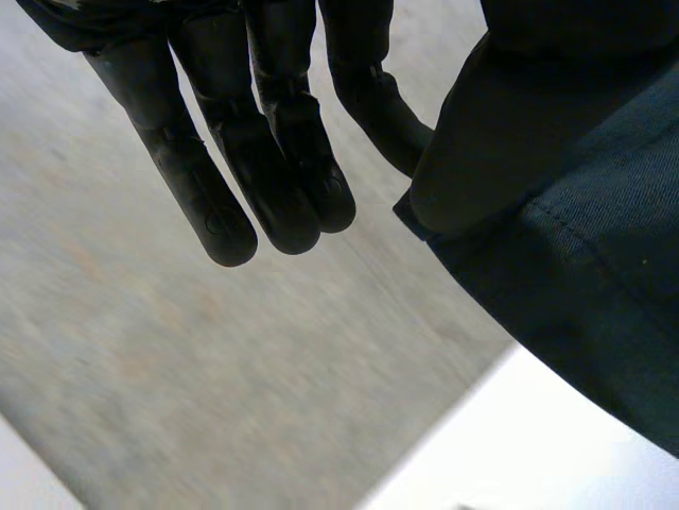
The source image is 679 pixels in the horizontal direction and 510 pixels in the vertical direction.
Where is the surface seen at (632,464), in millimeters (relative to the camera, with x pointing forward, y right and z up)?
(405, 287, -202)

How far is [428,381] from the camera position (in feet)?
2.37

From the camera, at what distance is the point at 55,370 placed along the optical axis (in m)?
0.62

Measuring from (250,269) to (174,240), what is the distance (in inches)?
5.09

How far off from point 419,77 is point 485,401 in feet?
1.92

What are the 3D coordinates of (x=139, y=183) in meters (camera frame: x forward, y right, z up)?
(0.665, -0.323, 0.121)

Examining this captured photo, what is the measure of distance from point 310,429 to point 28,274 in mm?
497

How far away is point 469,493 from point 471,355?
260 millimetres

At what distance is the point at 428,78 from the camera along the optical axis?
2.538ft

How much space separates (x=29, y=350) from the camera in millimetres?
616

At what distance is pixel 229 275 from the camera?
2.221 feet

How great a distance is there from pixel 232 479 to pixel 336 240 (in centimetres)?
41.7

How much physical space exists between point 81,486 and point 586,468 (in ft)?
2.22

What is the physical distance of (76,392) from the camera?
0.62 meters

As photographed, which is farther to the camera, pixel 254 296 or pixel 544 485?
pixel 254 296

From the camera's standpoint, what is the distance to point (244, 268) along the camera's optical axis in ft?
2.24

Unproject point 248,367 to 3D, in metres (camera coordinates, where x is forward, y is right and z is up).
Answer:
(0.669, -0.148, -0.174)

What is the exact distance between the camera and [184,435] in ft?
2.11

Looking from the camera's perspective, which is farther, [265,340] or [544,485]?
[265,340]

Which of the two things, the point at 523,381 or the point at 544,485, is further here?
the point at 523,381

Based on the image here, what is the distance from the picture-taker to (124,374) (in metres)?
0.64
